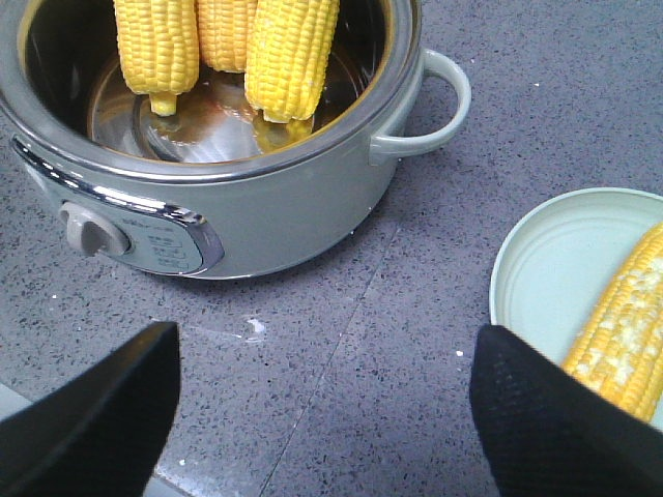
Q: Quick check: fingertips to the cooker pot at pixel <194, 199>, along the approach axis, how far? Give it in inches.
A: 5 in.
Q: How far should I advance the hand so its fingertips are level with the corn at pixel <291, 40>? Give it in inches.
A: 9 in.
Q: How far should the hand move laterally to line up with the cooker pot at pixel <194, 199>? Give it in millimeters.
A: 66 mm left.
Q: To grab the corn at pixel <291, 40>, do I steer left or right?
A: Left.
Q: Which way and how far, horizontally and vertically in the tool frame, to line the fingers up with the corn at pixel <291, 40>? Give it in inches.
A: 1 in left / 3 in up.
